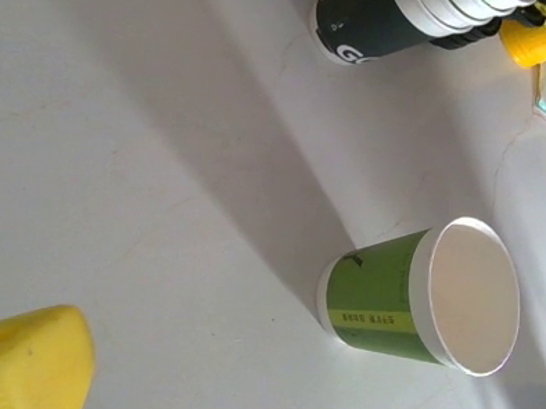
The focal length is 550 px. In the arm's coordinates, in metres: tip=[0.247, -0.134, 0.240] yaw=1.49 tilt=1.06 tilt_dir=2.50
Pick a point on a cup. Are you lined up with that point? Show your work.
Cup: pixel (446, 302)
Where the gripper would land, going straight down: (17, 344)
Gap right in the image ≈ 0.239 m
Gap up in the image ≈ 0.025 m
Image right, in the arm's axes = (cos(yaw), sin(yaw)) = (cos(1.49), sin(1.49)) = (0.081, 0.997)
Image up, in the arm's axes = (-sin(yaw), cos(yaw)) = (-0.997, 0.081)
Move = gap right × image right + gap up × image up = 0.239 × (0.081, 0.997) + 0.025 × (-0.997, 0.081) = (-0.006, 0.240) m
Target = tip + move = (0.247, -0.134) + (-0.006, 0.240) = (0.241, 0.106) m
Length of the move = √((-0.006)² + 0.240²) = 0.240 m
Lined up (within 0.02 m)? 0.240 ≥ 0.02, so no
